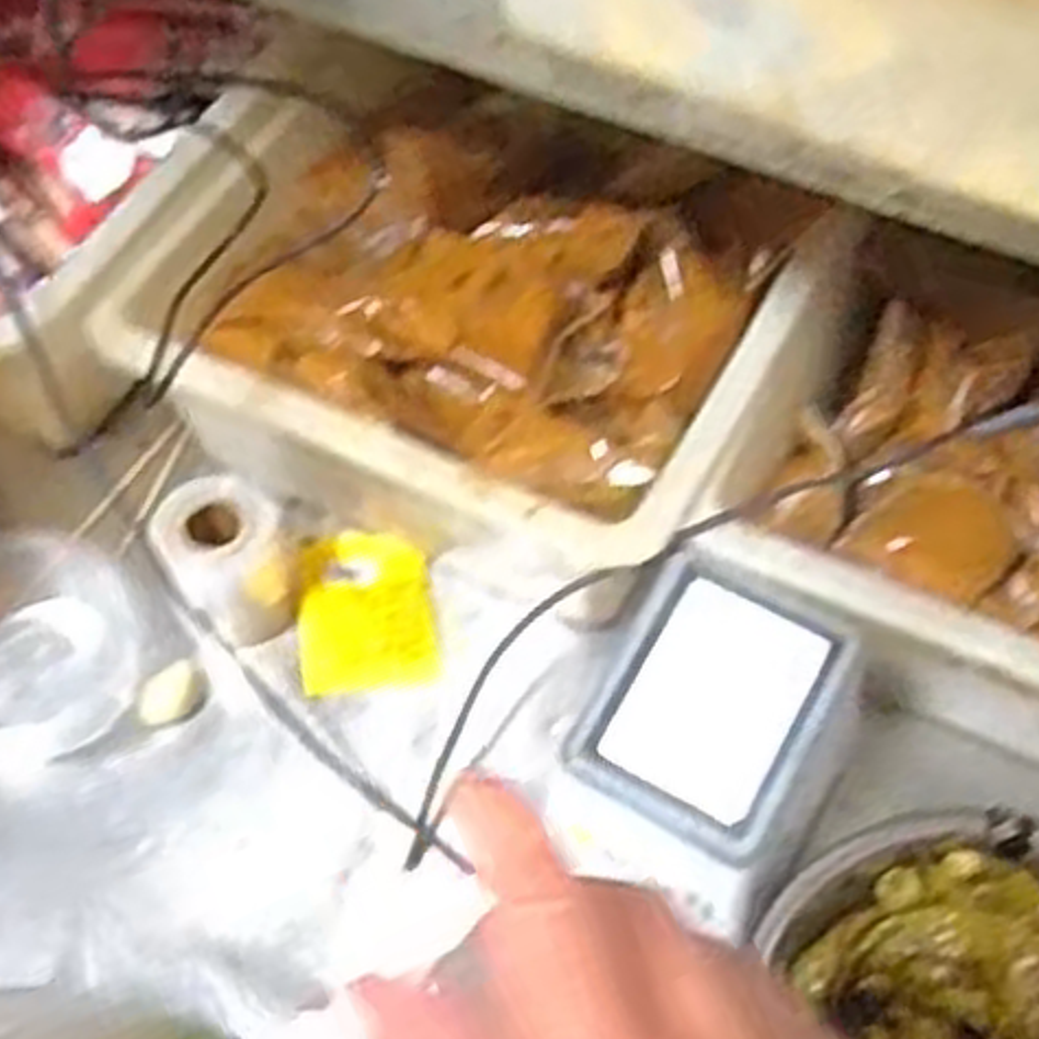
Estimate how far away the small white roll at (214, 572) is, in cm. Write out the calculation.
Opposite edges: (233, 474), (234, 648)
True span: about 7.7 cm
Span in the image = sqrt((234 - 233)^2 + (648 - 474)^2) = 174 px
Focal length: about 1490 px
Distance = focal length * true span / span in the image = 1490 * 7.7 / 174 = 65.9 cm
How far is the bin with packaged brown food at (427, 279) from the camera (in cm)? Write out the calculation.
Opposite edges: (160, 238), (740, 428)
True span: about 28.5 cm
Span in the image = sqrt((740 - 160)^2 + (428 - 238)^2) = 610 px
Distance = focal length * true span / span in the image = 1490 * 28.5 / 610 = 69.6 cm
